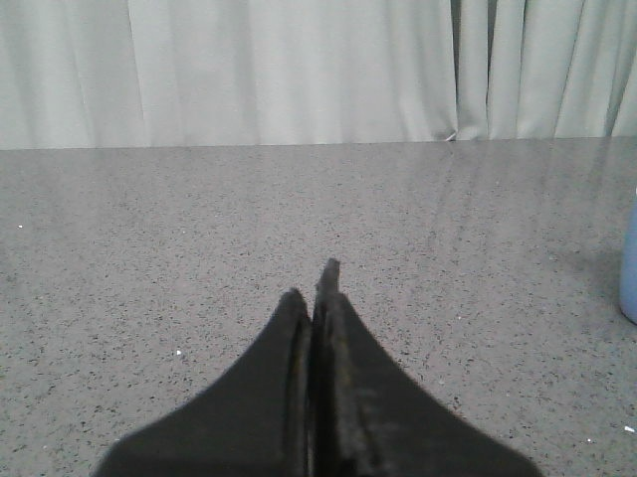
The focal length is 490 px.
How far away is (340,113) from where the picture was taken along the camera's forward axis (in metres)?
0.830

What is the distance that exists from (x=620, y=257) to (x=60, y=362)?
1.699 ft

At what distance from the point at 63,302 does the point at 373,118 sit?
1.874 feet

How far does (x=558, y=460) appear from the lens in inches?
11.37

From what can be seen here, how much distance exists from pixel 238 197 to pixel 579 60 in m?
0.612

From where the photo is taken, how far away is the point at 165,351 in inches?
14.74

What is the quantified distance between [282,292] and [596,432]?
0.256 m

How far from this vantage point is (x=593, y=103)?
0.862 metres

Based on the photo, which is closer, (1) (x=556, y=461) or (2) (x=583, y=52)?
(1) (x=556, y=461)

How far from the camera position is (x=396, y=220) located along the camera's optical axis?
57.6cm

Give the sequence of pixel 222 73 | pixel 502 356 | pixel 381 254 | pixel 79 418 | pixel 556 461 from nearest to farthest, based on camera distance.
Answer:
pixel 556 461 < pixel 79 418 < pixel 502 356 < pixel 381 254 < pixel 222 73

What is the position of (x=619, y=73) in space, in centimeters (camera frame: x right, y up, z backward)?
(51.1, 24.5, -83.8)

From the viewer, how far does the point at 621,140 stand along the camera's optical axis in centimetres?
85.7

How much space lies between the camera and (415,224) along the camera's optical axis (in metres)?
0.568

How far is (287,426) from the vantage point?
0.202 ft

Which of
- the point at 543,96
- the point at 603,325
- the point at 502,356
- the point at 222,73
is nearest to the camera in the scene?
the point at 502,356

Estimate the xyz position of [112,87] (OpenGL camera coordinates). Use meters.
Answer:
(-0.326, 0.203, -0.777)

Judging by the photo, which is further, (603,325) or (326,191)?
(326,191)

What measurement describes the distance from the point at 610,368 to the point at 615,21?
672mm

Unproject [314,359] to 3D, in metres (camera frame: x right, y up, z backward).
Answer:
(-0.001, -0.031, -0.105)

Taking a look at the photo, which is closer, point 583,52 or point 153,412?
point 153,412

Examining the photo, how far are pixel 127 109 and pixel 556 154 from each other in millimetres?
695

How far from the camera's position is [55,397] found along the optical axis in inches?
13.09
